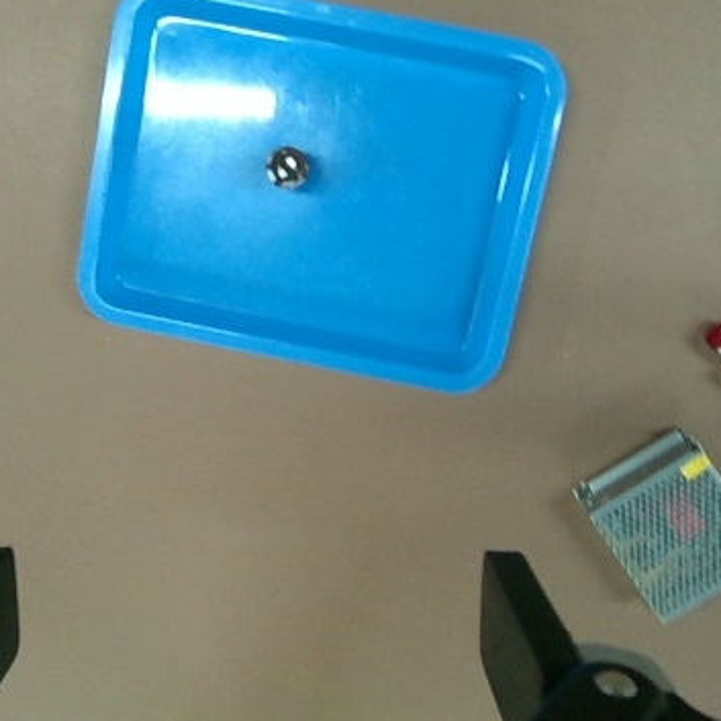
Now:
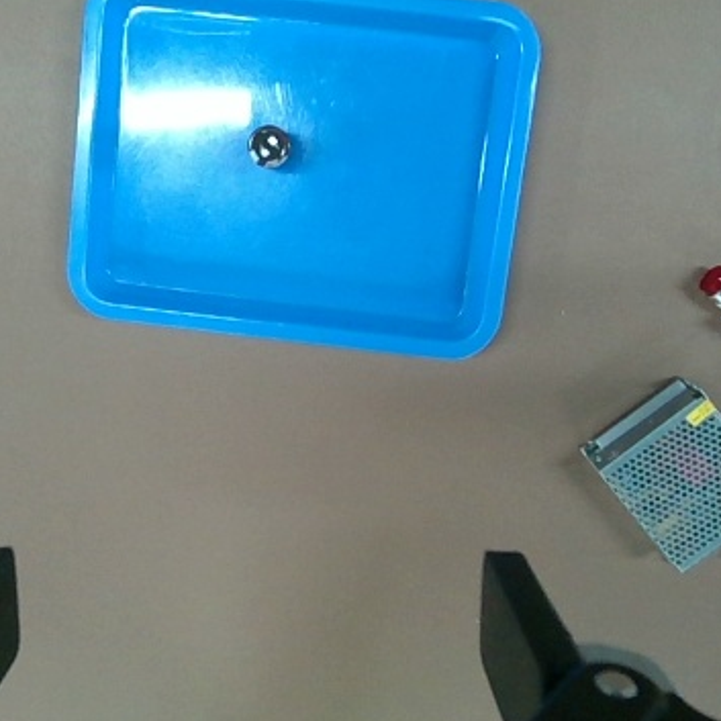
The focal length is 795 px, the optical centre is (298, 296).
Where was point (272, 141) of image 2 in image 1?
[290, 163]
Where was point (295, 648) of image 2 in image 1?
[272, 662]
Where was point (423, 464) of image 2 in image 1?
[415, 493]
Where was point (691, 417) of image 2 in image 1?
[685, 469]
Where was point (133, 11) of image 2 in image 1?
[163, 21]
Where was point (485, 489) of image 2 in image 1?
[474, 522]
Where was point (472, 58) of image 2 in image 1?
[497, 94]
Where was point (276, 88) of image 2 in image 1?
[299, 109]
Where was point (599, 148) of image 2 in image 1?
[616, 193]
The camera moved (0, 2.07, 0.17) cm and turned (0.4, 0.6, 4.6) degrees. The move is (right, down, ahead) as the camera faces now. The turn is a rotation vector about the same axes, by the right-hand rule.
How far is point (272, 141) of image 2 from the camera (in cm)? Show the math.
Same point in image 1: (290, 163)
Lens distortion: small
Corrected for the turn = (290, 163) rotated by (-0.4, -0.6, -4.6) degrees = (271, 170)
Shift in y = 170 - 141 = 29 px
Pixels from centre = 170 - 296 = -126 px
Depth = (focal length * move down - pixels from centre * move ahead) / shift = (795 * 2.07 - (-126) * 0.17) / 29 = (1645.65 - (-21.42)) / 29 = 1667.07 / 29 = 57.5 cm
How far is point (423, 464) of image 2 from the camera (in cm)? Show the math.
Same point in image 1: (415, 493)
Lens distortion: small
Corrected for the turn = (415, 493) rotated by (-0.4, -0.6, -4.6) degrees = (422, 489)
Shift in y = 489 - 464 = 25 px
Pixels from centre = 489 - 296 = 193 px
Depth = (focal length * move down - pixels from centre * move ahead) / shift = (795 * 2.07 - 193 * 0.17) / 25 = (1645.65 - 32.81) / 25 = 1612.84 / 25 = 64.5 cm
